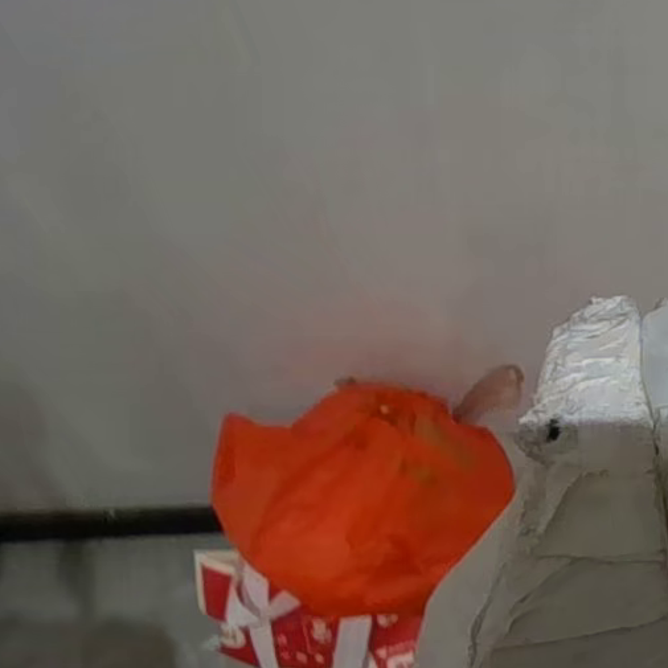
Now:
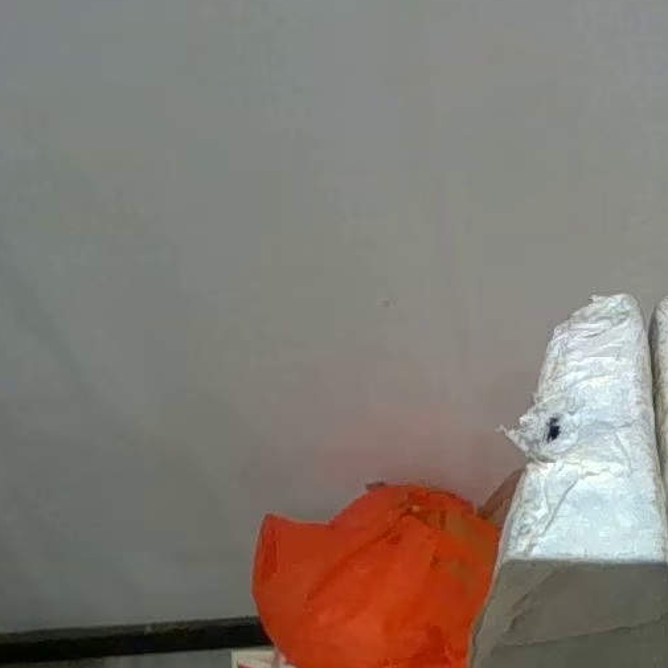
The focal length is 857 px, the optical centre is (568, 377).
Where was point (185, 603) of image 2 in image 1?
[148, 491]
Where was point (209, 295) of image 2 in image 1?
[150, 176]
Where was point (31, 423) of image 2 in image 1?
out of view
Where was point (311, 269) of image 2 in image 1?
[264, 150]
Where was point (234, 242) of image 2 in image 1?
[174, 117]
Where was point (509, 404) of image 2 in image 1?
[486, 302]
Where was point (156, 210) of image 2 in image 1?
[81, 78]
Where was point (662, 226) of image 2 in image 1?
[660, 115]
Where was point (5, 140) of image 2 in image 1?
out of view
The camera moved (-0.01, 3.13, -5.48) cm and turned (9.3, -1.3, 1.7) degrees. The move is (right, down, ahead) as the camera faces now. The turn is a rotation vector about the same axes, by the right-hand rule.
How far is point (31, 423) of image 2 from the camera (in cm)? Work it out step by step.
In image 1: out of view, so can't triangulate
Depth ≈ 76.3 cm
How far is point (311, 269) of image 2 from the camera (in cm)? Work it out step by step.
In image 1: (264, 150)
Lens distortion: small
With the camera's turn undone = (264, 150) rotated by (-9.3, 1.3, -1.7) degrees = (290, 303)
Disparity in y = 303 - 269 = 34 px
Pixels from centre = 303 - 377 = -74 px
Depth = (focal length · move down - pixels from centre · move ahead) / disparity = (857 · 3.13 - (-74) · (-5.48)) / 34 = (2682.41 - 405.52) / 34 = 2276.89 / 34 = 67.0 cm
